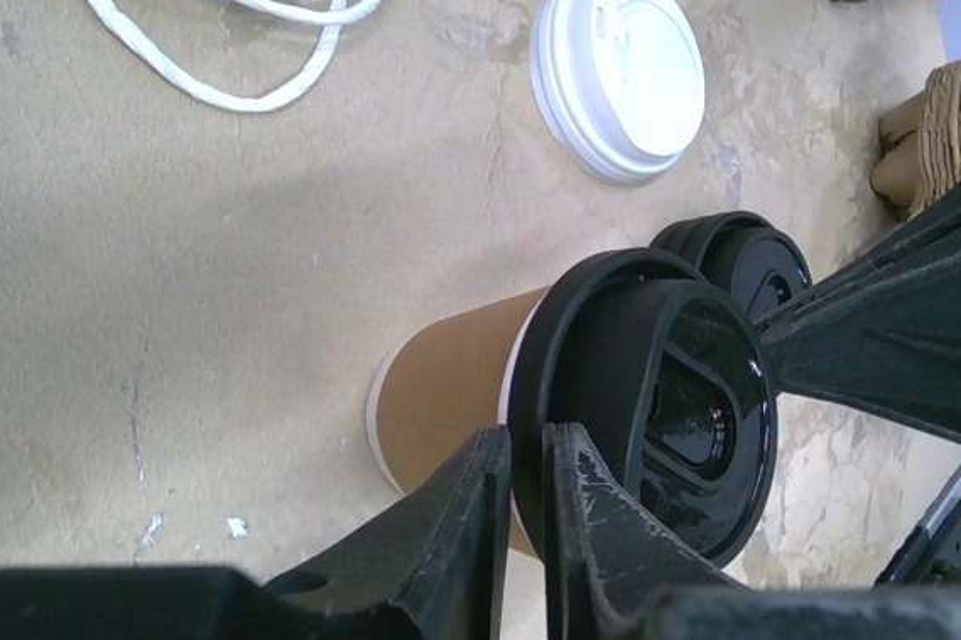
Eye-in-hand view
Is the black lid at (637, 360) more than 1.2cm off-axis relative to the gripper? Return a boolean. Answer: true
In terms of the image's left and right, which way does the black lid go to reach the brown paper cup? Answer: left
Determine whether a 2cm forward translation of the gripper moves the fingertips beyond the point level with the brown paper cup. Return a boolean. Answer: false
